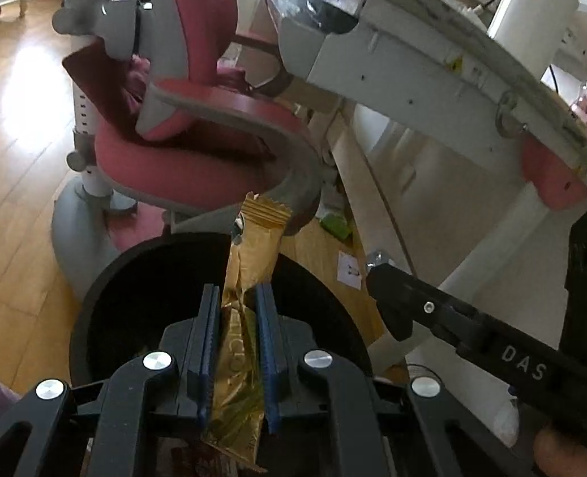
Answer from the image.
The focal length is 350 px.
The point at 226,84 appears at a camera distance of 73.3 cm.
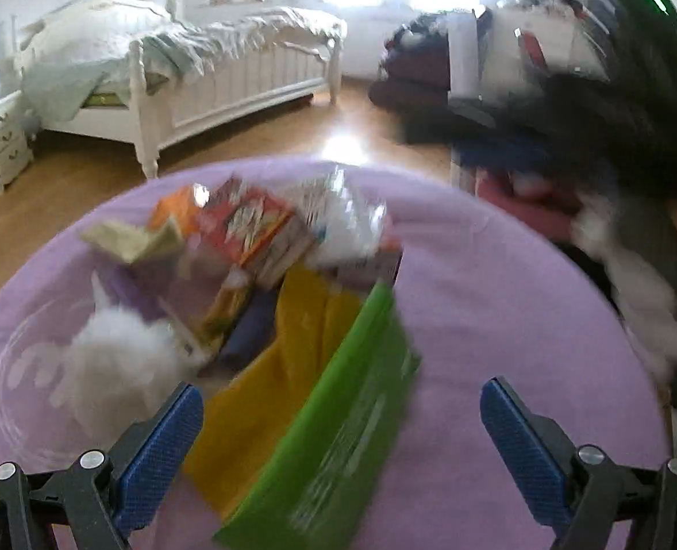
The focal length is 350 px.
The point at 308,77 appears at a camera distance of 234.4 cm.
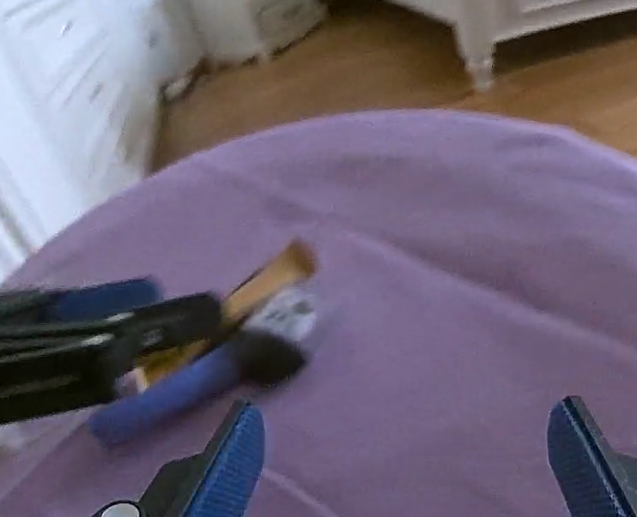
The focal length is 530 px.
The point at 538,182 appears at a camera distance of 25.5 cm.
